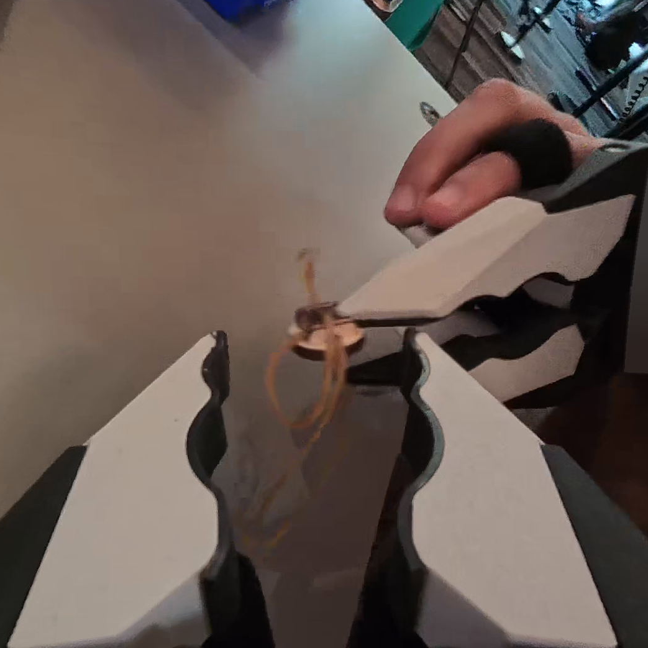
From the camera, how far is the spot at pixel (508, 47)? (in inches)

139.5 in.

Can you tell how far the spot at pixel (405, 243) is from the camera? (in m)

0.392 m.

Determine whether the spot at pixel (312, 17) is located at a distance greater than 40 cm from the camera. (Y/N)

Y.

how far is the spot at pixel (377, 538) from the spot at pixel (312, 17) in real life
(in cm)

44.1 cm.

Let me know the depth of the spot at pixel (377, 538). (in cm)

24.2 cm.

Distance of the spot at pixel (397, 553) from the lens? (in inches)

9.4 in.

